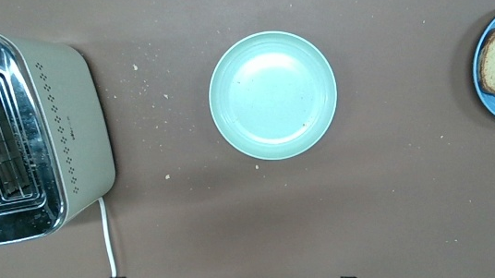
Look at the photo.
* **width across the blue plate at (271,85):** 198 millimetres
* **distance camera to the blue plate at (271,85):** 571 millimetres
